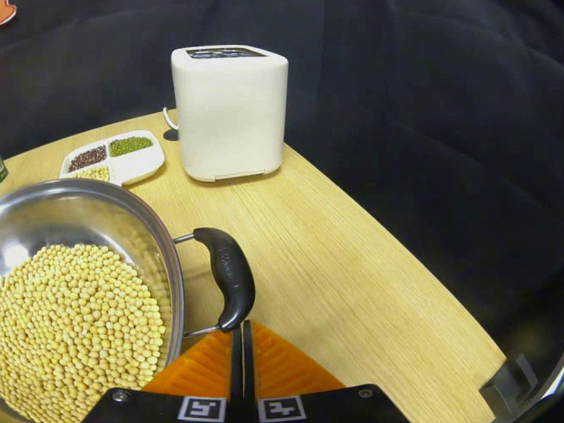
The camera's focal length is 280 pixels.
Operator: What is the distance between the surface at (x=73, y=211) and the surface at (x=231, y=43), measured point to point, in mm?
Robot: 570 millimeters
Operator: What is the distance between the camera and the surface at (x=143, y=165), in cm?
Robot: 30.5 centimeters
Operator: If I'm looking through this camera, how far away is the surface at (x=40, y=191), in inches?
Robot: 6.9 inches
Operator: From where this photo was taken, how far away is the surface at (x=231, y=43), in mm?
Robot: 522 millimeters
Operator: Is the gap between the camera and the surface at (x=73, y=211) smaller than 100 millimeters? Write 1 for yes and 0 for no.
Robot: 0
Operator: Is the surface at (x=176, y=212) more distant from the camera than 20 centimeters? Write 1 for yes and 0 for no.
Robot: 1
